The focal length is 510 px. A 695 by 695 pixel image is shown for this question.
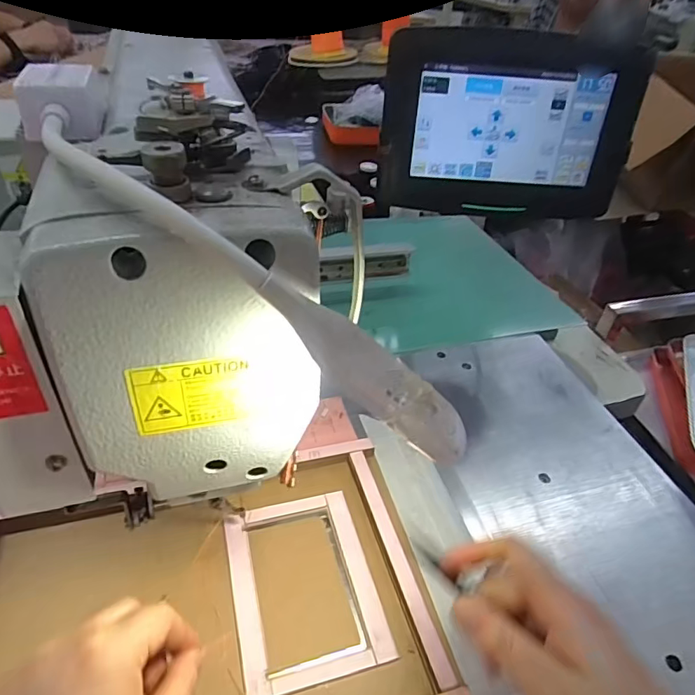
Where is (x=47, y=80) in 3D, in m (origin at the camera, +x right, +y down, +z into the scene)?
(-0.158, -0.141, 0.269)

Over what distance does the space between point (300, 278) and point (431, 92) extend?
0.896ft

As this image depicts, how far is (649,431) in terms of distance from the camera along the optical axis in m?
0.74

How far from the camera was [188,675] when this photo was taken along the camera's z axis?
23.6 centimetres

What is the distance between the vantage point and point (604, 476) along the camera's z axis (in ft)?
1.46

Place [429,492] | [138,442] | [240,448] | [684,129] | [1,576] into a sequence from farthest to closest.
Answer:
[684,129] > [429,492] > [1,576] > [240,448] > [138,442]

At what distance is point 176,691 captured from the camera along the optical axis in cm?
22.3

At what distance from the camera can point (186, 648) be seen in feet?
0.81

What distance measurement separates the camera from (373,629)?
326 mm

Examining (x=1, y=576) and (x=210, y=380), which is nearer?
(x=210, y=380)

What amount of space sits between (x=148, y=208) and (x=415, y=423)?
0.13m

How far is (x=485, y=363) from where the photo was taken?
1.805 ft

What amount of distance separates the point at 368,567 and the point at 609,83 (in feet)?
1.34

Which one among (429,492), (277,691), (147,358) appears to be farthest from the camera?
(429,492)

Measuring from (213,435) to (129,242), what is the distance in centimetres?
9.9

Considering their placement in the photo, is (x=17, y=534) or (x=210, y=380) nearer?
(x=210, y=380)

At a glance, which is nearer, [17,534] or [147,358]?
[147,358]

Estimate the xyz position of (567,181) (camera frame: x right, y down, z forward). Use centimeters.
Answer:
(18.9, -14.3, 43.9)

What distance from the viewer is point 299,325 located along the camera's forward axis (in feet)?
0.62

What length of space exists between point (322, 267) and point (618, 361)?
472mm

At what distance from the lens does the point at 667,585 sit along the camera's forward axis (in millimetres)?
367

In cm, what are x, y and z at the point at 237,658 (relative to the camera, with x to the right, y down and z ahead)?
(-6.7, 18.8, 30.8)

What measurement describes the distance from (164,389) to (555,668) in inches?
8.18
